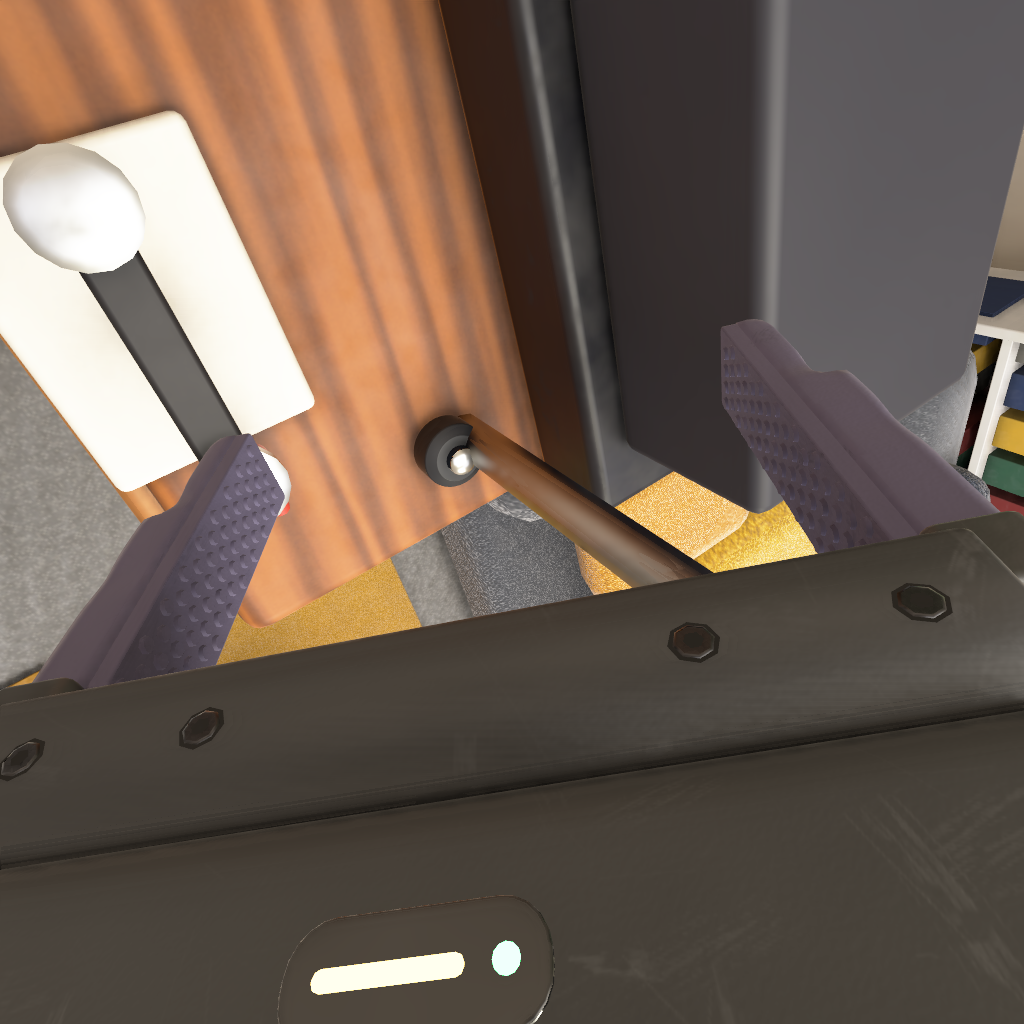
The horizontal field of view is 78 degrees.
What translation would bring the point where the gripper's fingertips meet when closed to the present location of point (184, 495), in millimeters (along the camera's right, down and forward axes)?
(-63, 19, -18)

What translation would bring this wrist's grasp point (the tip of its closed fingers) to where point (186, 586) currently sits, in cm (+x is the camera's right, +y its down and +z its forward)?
(-5.4, 3.6, -3.6)

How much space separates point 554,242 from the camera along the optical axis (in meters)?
0.352

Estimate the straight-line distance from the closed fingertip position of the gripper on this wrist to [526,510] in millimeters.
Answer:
936

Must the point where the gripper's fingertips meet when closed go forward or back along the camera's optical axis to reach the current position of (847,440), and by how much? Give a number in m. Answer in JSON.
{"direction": "back", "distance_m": 0.053}

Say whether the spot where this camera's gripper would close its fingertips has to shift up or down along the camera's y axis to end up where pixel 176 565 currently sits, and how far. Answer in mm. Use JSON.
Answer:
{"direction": "down", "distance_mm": 32}

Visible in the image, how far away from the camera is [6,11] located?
0.258 m

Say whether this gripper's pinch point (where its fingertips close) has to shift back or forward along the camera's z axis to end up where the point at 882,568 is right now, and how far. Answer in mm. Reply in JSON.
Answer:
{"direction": "back", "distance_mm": 89}

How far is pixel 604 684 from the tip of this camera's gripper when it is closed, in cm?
10.2

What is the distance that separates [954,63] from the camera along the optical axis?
277mm

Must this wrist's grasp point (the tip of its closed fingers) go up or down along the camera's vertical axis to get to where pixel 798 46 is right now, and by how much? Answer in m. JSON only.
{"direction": "up", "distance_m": 0.147}

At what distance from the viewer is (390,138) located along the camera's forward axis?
0.354m

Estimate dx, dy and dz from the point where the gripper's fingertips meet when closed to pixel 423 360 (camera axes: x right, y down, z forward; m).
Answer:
(-0.053, -0.079, 0.272)

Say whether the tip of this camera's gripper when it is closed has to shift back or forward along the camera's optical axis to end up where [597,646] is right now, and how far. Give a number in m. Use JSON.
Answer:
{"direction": "back", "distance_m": 0.089}

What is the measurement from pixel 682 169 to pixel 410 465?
0.257 meters

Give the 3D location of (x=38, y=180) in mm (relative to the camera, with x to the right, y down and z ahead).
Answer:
(-152, -107, 202)

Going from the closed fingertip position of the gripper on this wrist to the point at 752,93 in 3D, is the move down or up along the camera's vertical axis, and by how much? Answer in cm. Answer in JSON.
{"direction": "up", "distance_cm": 13.6}

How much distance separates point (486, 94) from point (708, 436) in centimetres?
22.0

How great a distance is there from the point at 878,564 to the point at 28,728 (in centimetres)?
9.2

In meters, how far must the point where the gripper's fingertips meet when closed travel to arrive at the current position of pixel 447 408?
0.305
